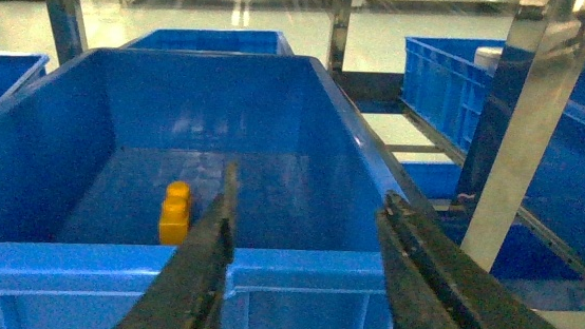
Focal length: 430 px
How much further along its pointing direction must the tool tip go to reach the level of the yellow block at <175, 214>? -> about 272 millimetres
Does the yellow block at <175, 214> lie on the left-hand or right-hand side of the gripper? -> left
